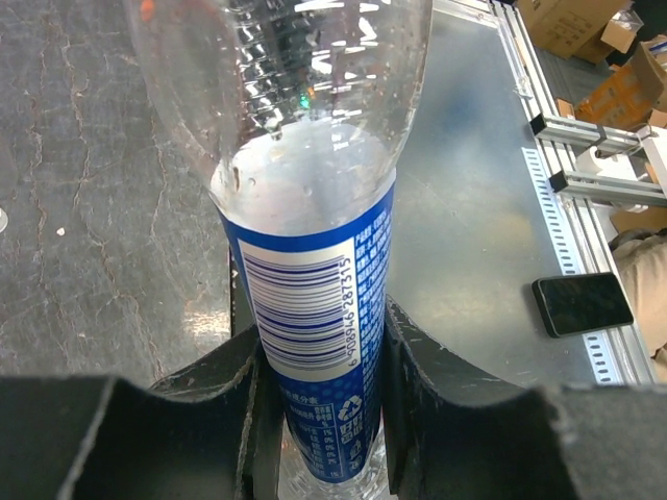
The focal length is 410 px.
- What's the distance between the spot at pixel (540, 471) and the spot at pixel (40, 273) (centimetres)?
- Roughly 42.0 centimetres in a straight line.
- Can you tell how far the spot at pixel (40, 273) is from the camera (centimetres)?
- 34.9 centimetres or so.
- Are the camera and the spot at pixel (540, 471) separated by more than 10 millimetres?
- yes
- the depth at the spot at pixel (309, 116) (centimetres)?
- 7.3 centimetres.
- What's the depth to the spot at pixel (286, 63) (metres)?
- Roughly 0.069 metres from the viewpoint.
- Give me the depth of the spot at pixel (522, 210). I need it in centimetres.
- About 60.7 centimetres.
